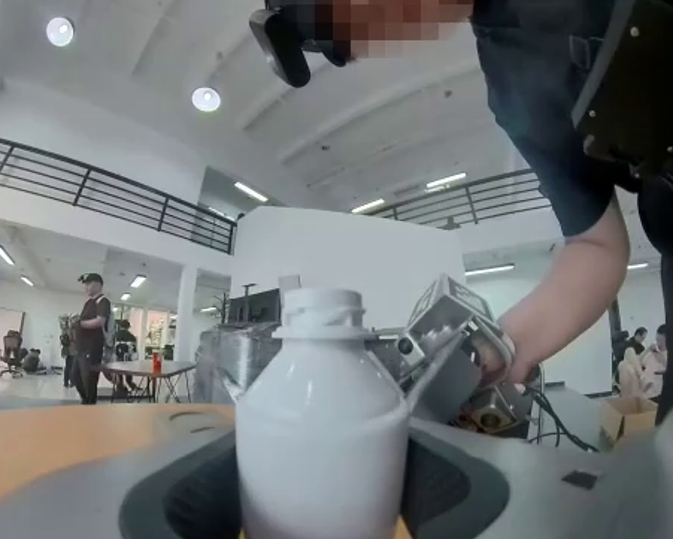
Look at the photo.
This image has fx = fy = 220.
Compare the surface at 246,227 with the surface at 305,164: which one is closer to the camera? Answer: the surface at 246,227
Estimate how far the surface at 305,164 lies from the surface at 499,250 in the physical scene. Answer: roughly 6.91 metres
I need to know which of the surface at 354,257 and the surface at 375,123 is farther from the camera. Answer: the surface at 375,123
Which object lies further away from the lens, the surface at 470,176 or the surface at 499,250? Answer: the surface at 470,176
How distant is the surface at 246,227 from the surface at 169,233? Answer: roughly 1.91 metres
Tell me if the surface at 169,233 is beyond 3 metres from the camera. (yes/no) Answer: yes
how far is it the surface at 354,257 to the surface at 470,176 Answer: roughly 7.84 metres
